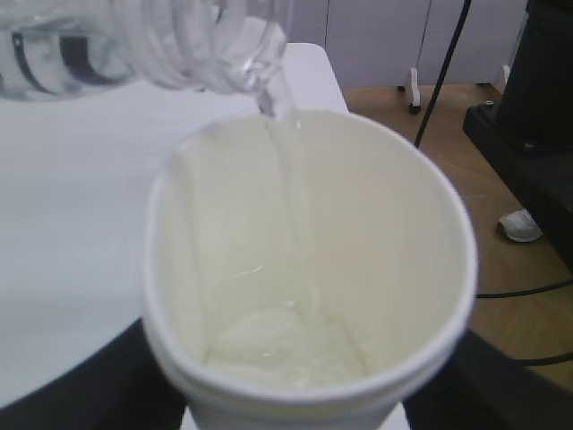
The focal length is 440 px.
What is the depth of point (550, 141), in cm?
35.2
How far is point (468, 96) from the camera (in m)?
2.193
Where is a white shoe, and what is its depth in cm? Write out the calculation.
Position in the image: (520, 227)
Opposite edges: (512, 213), (526, 242)
Size in pixels = sqrt((526 - 512)^2 + (242 - 213)^2) = 32 px
True size ≈ 10.2 cm
Depth = focal length * true size / size in pixels = 440 * 10.2 / 32 = 140.2 cm
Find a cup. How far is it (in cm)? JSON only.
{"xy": [395, 257], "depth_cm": 11.3}
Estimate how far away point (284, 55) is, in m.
0.590
